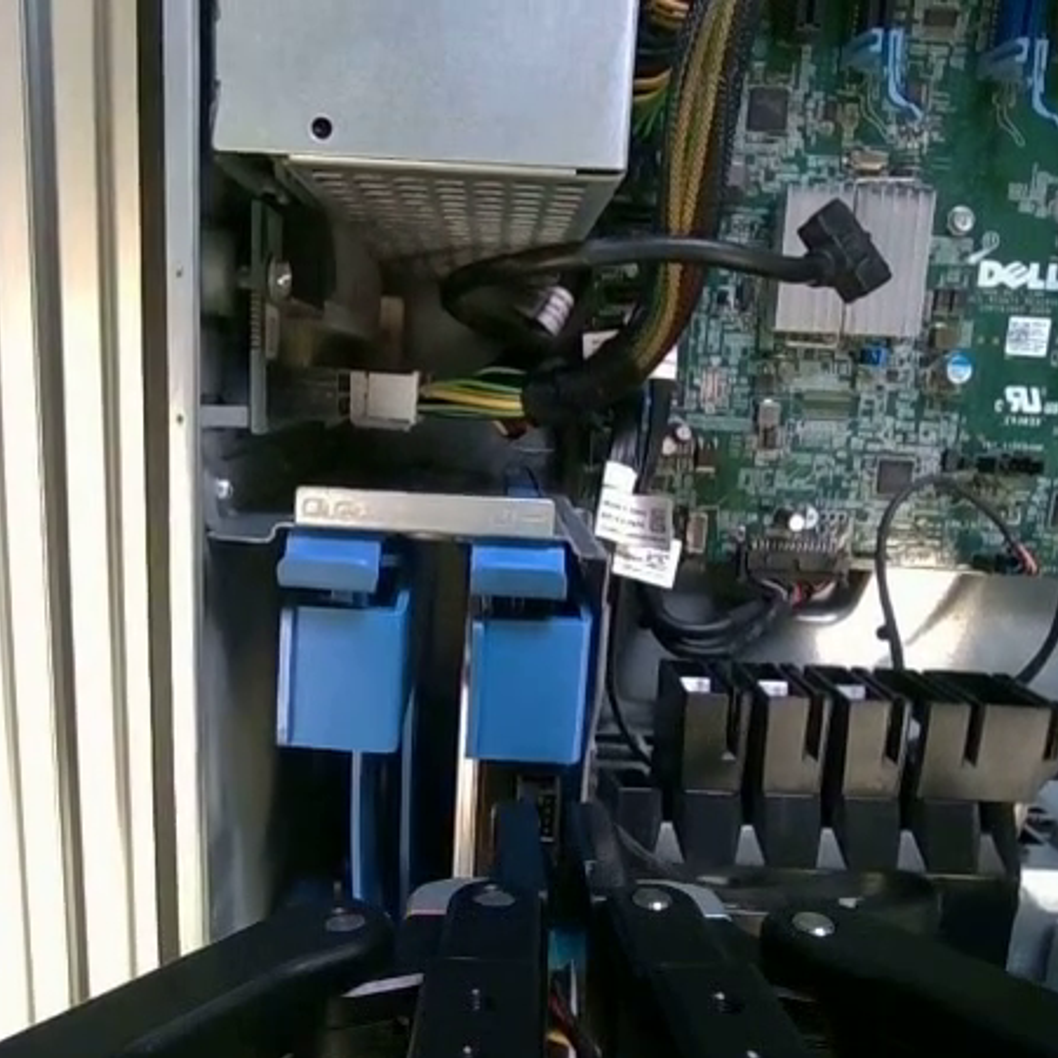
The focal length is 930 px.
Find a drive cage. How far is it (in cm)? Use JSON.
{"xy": [436, 511], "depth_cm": 16.0}
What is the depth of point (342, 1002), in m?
0.096
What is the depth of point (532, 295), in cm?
28.8
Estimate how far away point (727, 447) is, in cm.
29.6
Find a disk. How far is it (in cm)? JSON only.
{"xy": [530, 654], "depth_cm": 16.5}
